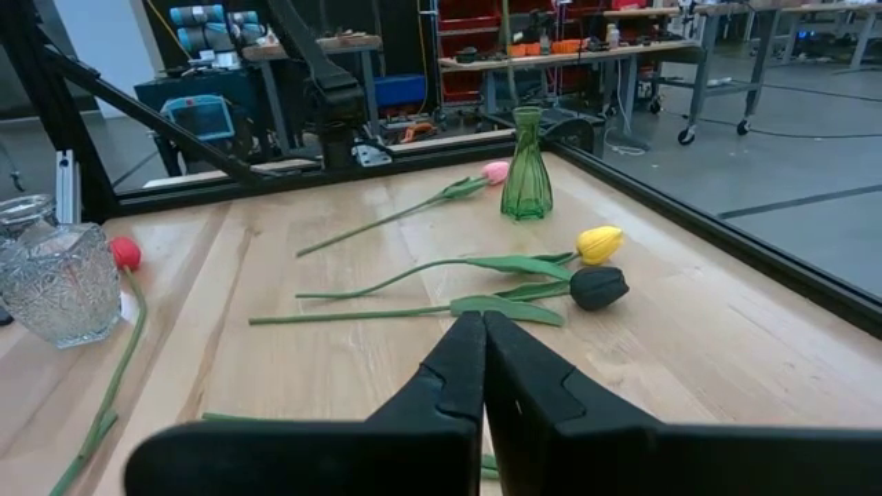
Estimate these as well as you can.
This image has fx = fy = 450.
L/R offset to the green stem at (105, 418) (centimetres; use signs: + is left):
+25
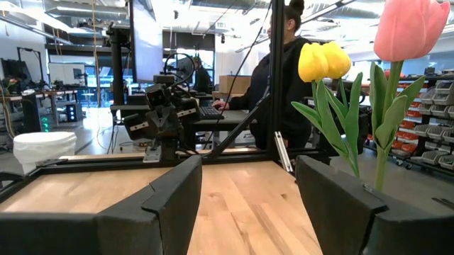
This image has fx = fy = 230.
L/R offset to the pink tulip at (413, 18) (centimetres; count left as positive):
-12
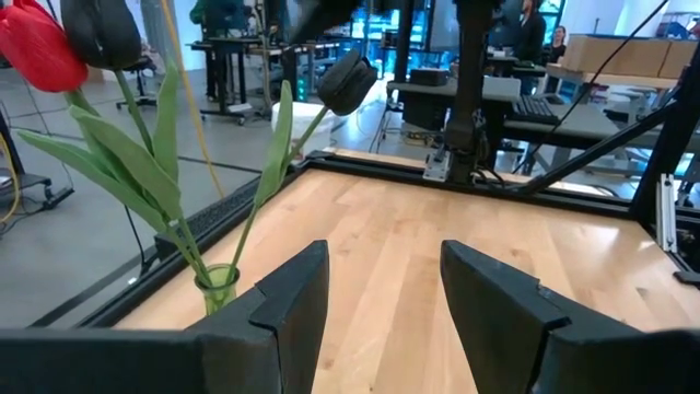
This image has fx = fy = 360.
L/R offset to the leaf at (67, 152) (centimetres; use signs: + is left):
+18
